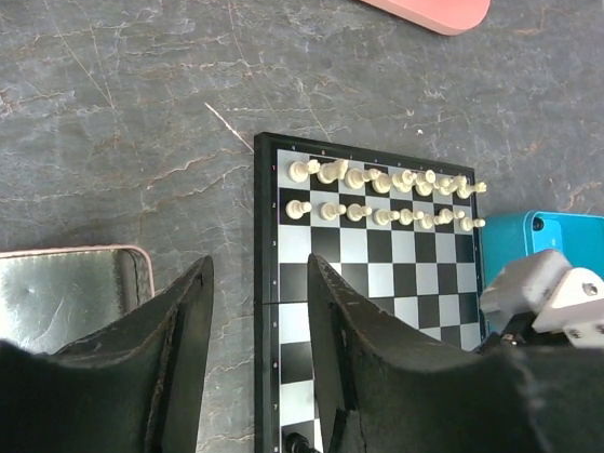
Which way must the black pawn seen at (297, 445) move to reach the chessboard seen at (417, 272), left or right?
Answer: right
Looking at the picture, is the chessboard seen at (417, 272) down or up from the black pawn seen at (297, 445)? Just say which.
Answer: up
